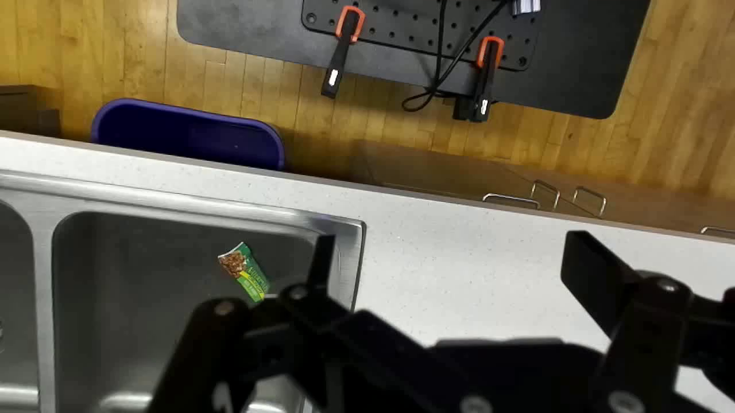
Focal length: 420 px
[INFO] the counter seen at [459, 229] depth value: 60.1 centimetres
[INFO] pixel [475, 311] depth value: 64.4 centimetres
[INFO] pixel [58, 307] depth value: 58.8 centimetres
[INFO] pixel [474, 358] depth value: 9.1 centimetres
[INFO] pixel [109, 23] depth value: 124.8 centimetres
[INFO] pixel [259, 240] depth value: 70.3 centimetres
[INFO] distance from camera to pixel [665, 169]: 160.0 centimetres
